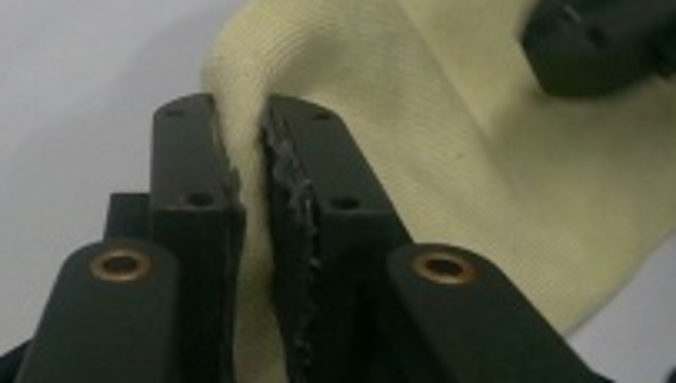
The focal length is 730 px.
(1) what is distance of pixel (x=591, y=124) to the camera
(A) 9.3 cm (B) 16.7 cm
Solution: B
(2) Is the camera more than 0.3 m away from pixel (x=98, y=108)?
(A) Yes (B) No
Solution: B
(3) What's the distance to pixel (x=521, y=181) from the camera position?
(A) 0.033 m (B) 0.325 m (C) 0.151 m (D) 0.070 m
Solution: C
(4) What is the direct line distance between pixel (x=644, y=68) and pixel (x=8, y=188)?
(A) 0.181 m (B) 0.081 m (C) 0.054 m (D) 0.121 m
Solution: D
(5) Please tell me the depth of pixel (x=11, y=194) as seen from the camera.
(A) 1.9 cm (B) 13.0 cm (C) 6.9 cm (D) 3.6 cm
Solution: B
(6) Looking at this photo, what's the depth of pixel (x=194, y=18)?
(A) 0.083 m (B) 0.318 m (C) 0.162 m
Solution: C
